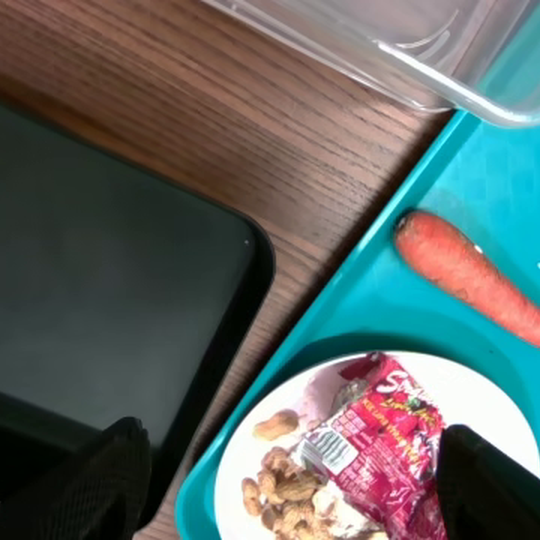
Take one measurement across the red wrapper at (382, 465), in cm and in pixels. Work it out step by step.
Real size ≈ 6.9 cm
Opposite edges: (347, 501), (437, 411)
Apparent size = sqrt((437 - 347)^2 + (501 - 411)^2) = 127 px
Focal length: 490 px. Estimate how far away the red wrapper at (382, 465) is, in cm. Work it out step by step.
Depth = focal length * real size / apparent size = 490 * 6.9 / 127 = 26.6 cm
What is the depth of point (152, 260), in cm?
25.3
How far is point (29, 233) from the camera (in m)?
0.246
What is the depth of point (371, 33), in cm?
22.3
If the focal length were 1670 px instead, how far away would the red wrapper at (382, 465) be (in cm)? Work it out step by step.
Depth = focal length * real size / apparent size = 1670 * 6.9 / 127 = 90.7 cm
